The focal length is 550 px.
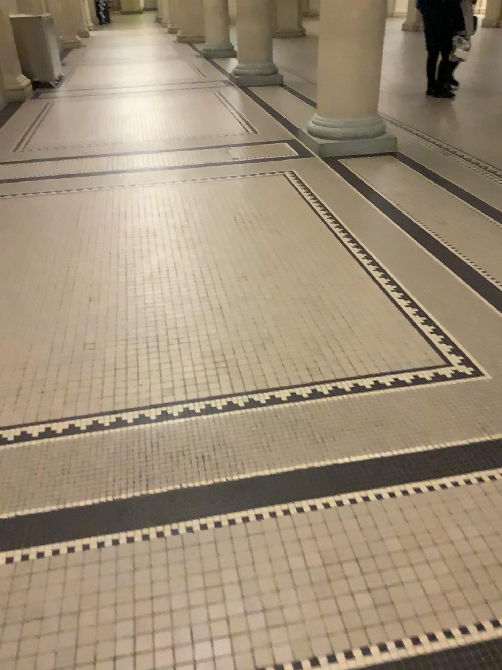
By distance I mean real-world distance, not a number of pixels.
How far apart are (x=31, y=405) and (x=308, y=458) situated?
1.04 metres

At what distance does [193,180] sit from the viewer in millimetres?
4359

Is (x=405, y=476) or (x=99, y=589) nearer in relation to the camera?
(x=99, y=589)

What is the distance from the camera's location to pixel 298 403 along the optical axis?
202cm

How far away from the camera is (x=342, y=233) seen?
3.36 meters

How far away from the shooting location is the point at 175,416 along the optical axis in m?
1.98

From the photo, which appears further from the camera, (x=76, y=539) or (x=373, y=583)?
(x=76, y=539)

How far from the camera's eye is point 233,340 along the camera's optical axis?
2377 mm

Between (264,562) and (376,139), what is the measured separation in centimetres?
430

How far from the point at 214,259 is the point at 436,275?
1190mm

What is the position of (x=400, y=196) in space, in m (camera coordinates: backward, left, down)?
(-3.93, -1.07, -0.93)

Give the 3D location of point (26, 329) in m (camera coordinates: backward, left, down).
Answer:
(-2.50, 1.01, 0.01)

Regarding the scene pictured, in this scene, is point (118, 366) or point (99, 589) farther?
point (118, 366)

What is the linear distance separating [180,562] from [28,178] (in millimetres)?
4017

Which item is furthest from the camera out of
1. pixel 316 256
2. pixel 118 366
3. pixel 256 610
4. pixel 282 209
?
pixel 282 209

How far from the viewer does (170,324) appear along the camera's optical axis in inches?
98.7

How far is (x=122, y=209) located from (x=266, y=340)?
1.98 meters

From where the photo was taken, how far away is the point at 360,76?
15.2 feet

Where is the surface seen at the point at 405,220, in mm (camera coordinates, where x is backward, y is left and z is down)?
(-3529, -991, -687)

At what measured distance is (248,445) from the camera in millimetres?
1839

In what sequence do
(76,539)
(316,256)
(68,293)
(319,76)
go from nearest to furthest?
(76,539) < (68,293) < (316,256) < (319,76)

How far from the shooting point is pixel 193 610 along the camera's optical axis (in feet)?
4.44

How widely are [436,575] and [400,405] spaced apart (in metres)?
0.68
